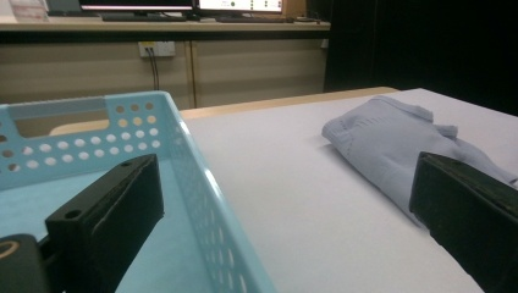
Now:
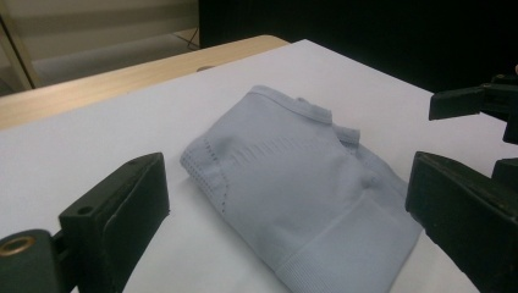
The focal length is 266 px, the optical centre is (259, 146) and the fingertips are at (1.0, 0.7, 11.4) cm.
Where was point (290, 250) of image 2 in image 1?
[391, 168]
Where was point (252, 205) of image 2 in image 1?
[368, 146]
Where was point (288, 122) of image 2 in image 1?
[399, 114]
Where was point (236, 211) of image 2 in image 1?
[357, 151]
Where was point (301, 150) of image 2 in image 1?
[405, 124]
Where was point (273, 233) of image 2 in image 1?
[381, 159]
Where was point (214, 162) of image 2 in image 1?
[344, 130]
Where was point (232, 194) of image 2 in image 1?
[355, 142]
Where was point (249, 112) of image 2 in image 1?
[371, 107]
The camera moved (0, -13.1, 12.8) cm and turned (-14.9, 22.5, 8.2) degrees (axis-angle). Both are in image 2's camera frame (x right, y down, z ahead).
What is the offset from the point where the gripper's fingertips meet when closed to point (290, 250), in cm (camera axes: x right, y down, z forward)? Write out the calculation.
In image 1: (391, 168)
Lens distortion: small
Without the rotation = (391, 168) rotated by (14.9, -22.5, -8.2) degrees = (275, 89)
Shift in y = 89 − 250 = -161 px
Pixels from centre = 89 − 146 = -57 px
Depth = (focal length × move down − pixels from centre × move ahead) / shift = (266 × (-13.1) − (-57) × 12.8) / (-161) = (-3484.6 − (-729.6)) / (-161) = -2755 / (-161) = 17.1 cm
Right of the camera = (x − centre x) × depth / focal length = (290 − 259) × 17.1 / 266 = 2.0 cm
Down from the camera = (y − centre y) × depth / focal length = (250 − 146) × 17.1 / 266 = 6.7 cm
Offset = (right, down, depth) − fingertips = (2.0, 6.7, 17.1) − (1.0, 0.7, 11.4) = (1.0, 6.0, 5.7) cm
Between the fingers? no
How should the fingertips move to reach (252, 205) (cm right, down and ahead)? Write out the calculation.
In image 1: (368, 146)
Lens distortion: small
Without the rotation = (368, 146) rotated by (14.9, -22.5, -8.2) degrees = (254, 69)
Shift in y = 69 − 205 = -136 px
Pixels from centre = 69 − 146 = -77 px
Depth = (focal length × move down − pixels from centre × move ahead) / shift = (266 × (-13.1) − (-77) × 12.8) / (-136) = (-3484.6 − (-985.6)) / (-136) = -2499 / (-136) = 18.4 cm
Right of the camera = (x − centre x) × depth / focal length = (252 − 259) × 18.4 / 266 = -0.5 cm
Down from the camera = (y − centre y) × depth / focal length = (205 − 146) × 18.4 / 266 = 4.1 cm
Offset = (right, down, depth) − fingertips = (-0.5, 4.1, 18.4) − (1.0, 0.7, 11.4) = (-1.5, 3.4, 7.0) cm
Between the fingers? no
